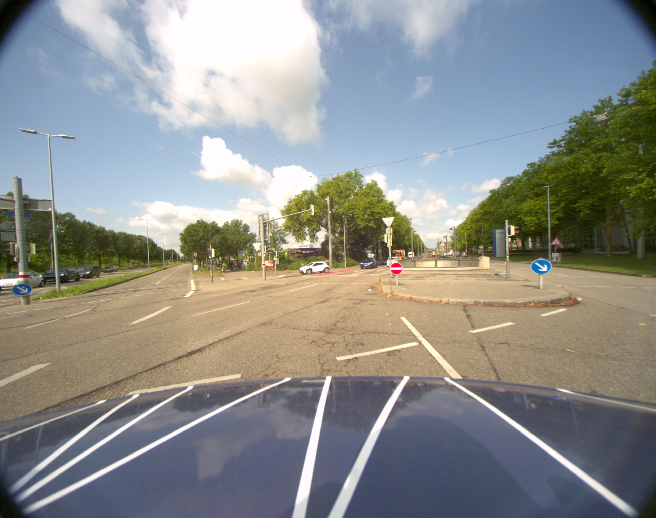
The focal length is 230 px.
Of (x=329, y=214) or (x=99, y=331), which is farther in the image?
(x=329, y=214)

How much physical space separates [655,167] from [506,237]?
32250 mm

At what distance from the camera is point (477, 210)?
78.8m

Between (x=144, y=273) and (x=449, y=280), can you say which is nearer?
(x=449, y=280)

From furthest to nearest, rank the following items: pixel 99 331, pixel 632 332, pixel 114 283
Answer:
pixel 114 283 > pixel 99 331 > pixel 632 332

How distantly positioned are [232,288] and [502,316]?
49.9 feet

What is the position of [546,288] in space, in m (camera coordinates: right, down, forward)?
(10.79, 1.34, 11.44)

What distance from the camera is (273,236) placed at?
111 feet

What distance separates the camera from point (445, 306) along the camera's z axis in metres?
7.74

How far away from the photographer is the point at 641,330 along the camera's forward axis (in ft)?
18.4

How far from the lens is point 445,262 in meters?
17.9

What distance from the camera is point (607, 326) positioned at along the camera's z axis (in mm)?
5449

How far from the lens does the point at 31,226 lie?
32.3 metres

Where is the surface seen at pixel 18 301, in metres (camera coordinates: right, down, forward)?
(-18.39, 2.36, 13.62)

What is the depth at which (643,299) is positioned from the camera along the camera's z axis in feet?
29.7

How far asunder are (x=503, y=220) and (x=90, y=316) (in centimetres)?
6210

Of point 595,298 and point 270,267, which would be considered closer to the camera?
point 595,298

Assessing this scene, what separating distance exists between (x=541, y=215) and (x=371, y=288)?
27.9 meters

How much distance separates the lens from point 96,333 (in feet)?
21.4

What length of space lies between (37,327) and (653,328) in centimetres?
1795

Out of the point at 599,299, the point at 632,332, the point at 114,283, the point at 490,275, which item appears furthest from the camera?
the point at 114,283

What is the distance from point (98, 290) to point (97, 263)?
7831 cm

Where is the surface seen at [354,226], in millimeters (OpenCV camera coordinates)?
(4559, -6341, 41438)
